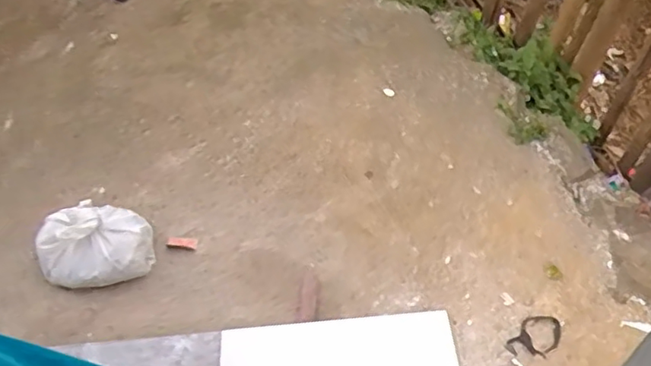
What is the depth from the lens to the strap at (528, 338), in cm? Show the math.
Edge pixels: (507, 341), (559, 340)
Physical span across the line of sight ≈ 9.6 cm
Apparent span = sqrt((559 - 507)^2 + (341 - 340)^2) = 52 px
Focal length ≈ 580 px
Distance from the camera = focal length * physical span / apparent span = 580 * 9.6 / 52 = 107.1 cm
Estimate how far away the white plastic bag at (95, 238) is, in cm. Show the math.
Edge pixels: (34, 244), (153, 244)
Physical span across the line of sight ≈ 25.9 cm
Apparent span = 153 - 34 = 119 px
Distance from the camera = focal length * physical span / apparent span = 580 * 25.9 / 119 = 126.2 cm
